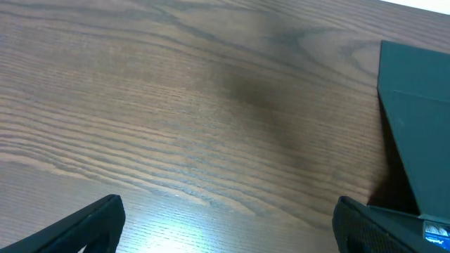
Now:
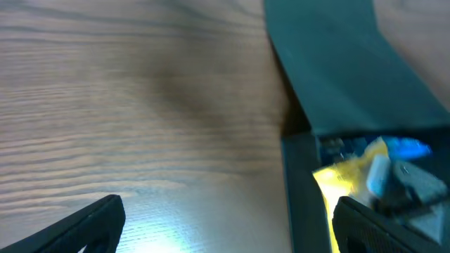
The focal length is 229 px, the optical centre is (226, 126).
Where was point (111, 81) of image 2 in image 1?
[220, 98]
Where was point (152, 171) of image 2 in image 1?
[229, 189]
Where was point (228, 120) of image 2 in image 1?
[312, 166]
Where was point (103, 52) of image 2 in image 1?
[221, 72]
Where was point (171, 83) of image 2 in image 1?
[270, 115]
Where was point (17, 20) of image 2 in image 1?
[167, 31]
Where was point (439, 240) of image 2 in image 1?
out of view
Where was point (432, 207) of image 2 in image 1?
out of view
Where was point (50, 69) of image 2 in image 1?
[177, 75]
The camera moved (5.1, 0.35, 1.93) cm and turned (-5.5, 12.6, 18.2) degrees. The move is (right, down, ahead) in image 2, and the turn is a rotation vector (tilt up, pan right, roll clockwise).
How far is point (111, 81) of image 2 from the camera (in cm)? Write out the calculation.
Same point in image 1: (220, 98)
Lens distortion: small
With the camera's turn undone = (220, 98) rotated by (5.5, -12.6, -18.2) degrees = (156, 86)
Disparity in x = 156 - 111 = 45 px
Pixels from centre = 156 - 226 = -70 px
Depth = (focal length * move right - pixels from centre * move ahead) / disparity = (229 * 5.1 - (-70) * 1.93) / 45 = (1167.9 - (-135.1)) / 45 = 1303 / 45 = 29.0 cm
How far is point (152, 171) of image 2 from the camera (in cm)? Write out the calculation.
Same point in image 1: (229, 189)
Lens distortion: small
With the camera's turn undone = (229, 189) rotated by (5.5, -12.6, -18.2) degrees = (195, 171)
Disparity in x = 195 - 152 = 43 px
Pixels from centre = 195 - 226 = -31 px
Depth = (focal length * move right - pixels from centre * move ahead) / disparity = (229 * 5.1 - (-31) * 1.93) / 43 = (1167.9 - (-59.83)) / 43 = 1227.73 / 43 = 28.6 cm
